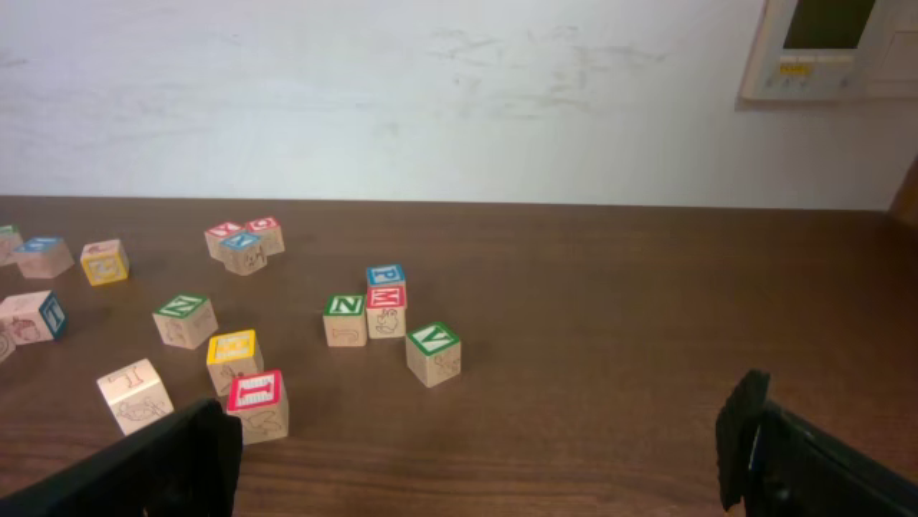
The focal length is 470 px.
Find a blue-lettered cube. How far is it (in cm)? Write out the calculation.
Location: (244, 257)
Edge pixels: (224, 262), (261, 247)
Size in pixels = sqrt((261 - 224)**2 + (262 - 247)**2) = 40 px
True size ~ 3.9 cm
Depth = focal length * true size / size in pixels = 470 * 3.9 / 40 = 45.8 cm
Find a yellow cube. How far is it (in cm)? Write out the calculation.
Location: (103, 259)
Edge pixels: (100, 242), (109, 282)
Size in pixels = sqrt((109 - 100)**2 + (282 - 242)**2) = 41 px
True size ~ 3.9 cm
Depth = focal length * true size / size in pixels = 470 * 3.9 / 41 = 44.7 cm
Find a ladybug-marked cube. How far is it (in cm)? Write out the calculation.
Location: (432, 343)
Edge pixels: (424, 328), (444, 379)
Size in pixels = sqrt((444 - 424)**2 + (379 - 328)**2) = 55 px
True size ~ 3.9 cm
Depth = focal length * true size / size in pixels = 470 * 3.9 / 55 = 33.3 cm
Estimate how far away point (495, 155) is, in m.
0.594
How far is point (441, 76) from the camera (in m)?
0.548
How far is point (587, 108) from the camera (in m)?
0.561
